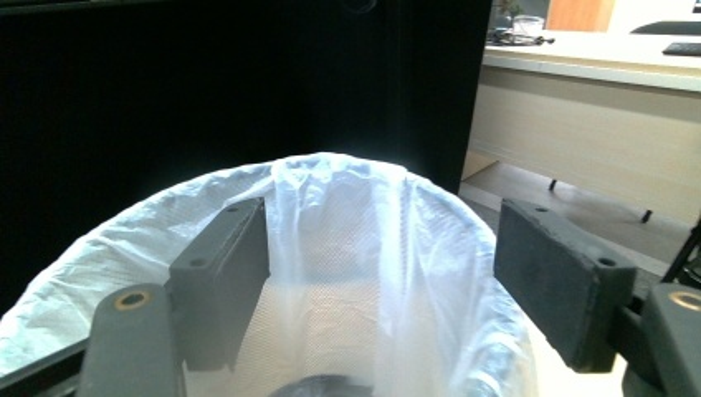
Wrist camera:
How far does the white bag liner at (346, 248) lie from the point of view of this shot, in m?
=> 0.298m.
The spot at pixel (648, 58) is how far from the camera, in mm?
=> 1221mm, roughly.
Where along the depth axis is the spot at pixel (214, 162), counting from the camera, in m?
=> Somewhere near 1.276m.
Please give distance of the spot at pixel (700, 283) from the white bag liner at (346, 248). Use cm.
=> Roughly 96.7cm.
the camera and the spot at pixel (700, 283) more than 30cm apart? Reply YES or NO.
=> YES
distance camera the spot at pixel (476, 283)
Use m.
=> It's roughly 0.176m from the lens.
